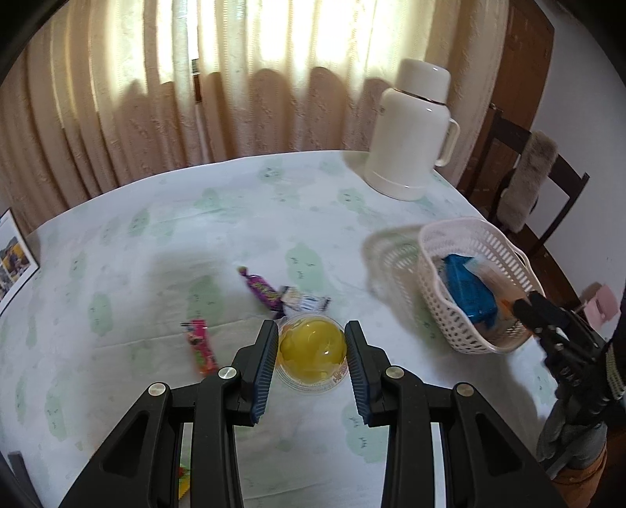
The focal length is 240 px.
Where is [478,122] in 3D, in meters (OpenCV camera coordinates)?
(0.849, -0.727, 0.846)

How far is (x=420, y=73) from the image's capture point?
0.235 metres

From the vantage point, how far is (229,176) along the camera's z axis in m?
0.375

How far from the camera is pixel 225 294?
248mm

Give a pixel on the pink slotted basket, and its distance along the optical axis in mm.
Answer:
[432, 289], 187 mm

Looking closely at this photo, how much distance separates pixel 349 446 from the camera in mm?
161

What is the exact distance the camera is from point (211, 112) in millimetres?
638

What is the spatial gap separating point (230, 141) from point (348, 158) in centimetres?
52.4

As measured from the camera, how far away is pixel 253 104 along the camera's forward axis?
0.688m

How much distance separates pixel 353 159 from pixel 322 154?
0.209 ft

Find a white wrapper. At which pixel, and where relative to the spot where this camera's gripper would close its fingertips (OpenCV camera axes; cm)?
[304,300], offset (-0.7, 0.0, 10.4)

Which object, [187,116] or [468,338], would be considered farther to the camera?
[187,116]

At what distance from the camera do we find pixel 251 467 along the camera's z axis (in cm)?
14.3

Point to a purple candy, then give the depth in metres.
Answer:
(260, 287), 0.246 metres

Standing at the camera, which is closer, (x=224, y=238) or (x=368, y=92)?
(x=224, y=238)

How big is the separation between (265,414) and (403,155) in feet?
1.273

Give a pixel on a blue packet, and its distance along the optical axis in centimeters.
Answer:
(467, 291), 20.6 centimeters

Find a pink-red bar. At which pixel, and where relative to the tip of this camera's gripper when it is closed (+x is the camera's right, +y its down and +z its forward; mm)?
[202,346], offset (-101, 40, 66)

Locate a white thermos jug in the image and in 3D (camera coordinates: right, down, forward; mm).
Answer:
(411,128), at (148, -205, 296)

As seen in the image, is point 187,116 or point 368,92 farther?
point 368,92

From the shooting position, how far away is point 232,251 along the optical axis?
286 millimetres

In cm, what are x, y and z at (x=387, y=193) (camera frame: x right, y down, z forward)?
(13.0, -12.3, 38.6)

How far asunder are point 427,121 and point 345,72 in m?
0.597
